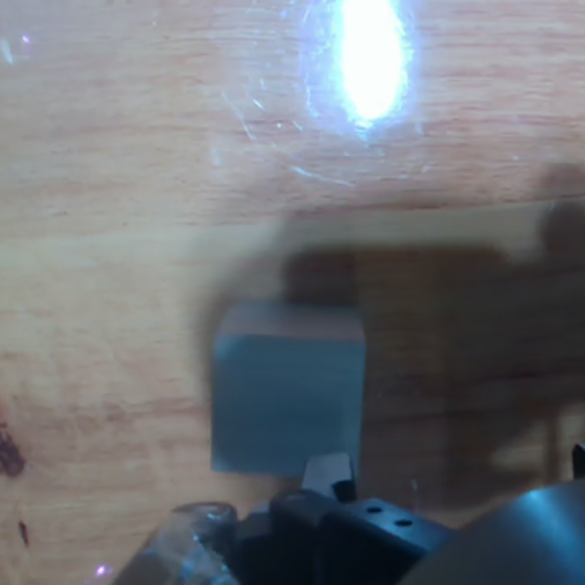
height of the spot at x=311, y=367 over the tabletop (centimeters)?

5.9

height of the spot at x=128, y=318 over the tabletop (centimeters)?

0.0

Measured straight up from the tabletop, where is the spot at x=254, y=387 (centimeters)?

5.9

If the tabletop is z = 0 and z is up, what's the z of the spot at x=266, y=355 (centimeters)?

5.9

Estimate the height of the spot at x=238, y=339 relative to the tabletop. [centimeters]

5.8

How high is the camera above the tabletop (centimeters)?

33.7

